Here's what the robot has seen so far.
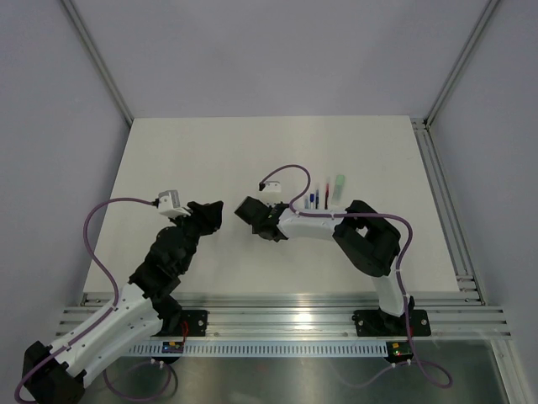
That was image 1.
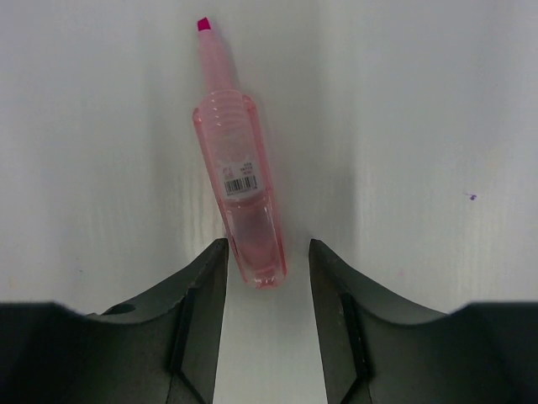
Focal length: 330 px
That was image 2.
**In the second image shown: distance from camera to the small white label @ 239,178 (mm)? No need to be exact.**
~136 millimetres.

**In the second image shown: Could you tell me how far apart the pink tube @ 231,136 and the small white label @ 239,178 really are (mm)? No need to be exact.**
~18 millimetres.

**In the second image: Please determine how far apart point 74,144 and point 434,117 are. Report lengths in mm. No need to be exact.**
~160 millimetres.

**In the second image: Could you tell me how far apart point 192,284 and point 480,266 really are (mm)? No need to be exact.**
~128 millimetres.

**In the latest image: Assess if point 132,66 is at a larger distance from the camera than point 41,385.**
Yep.

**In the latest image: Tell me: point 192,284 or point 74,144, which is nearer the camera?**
Point 192,284.

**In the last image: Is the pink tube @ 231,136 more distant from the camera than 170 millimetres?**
Nope.

